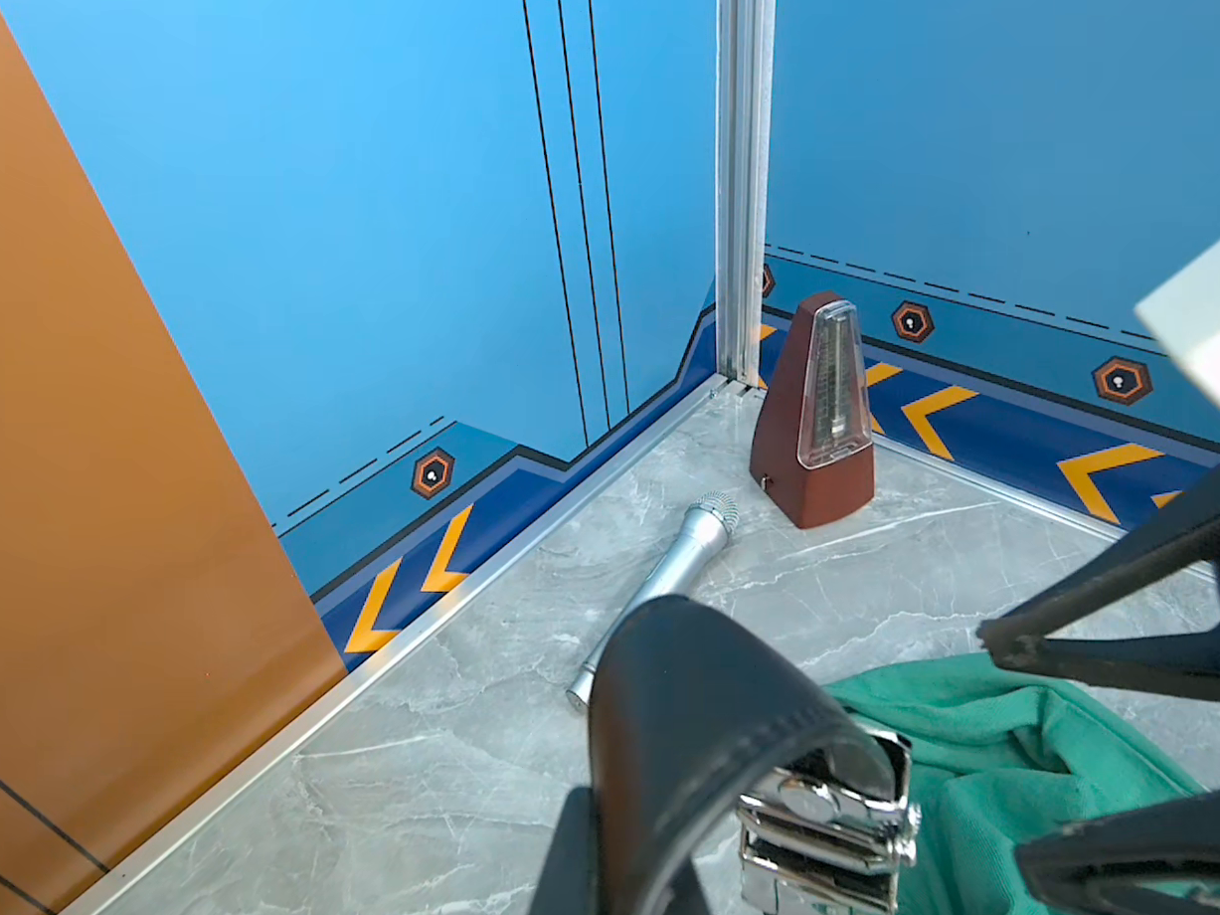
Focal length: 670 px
**Question:** The silver microphone — depth?
**Answer:** Approximately 625 millimeters

**Question:** Measure the width of the brown metronome from the image.
**Answer:** Approximately 103 millimeters

**Question:** How much does the brown metronome measure along its longest side?
**Answer:** Approximately 202 millimeters

**Question:** How far does the camera sit from the brown metronome?
**Answer:** Approximately 638 millimeters

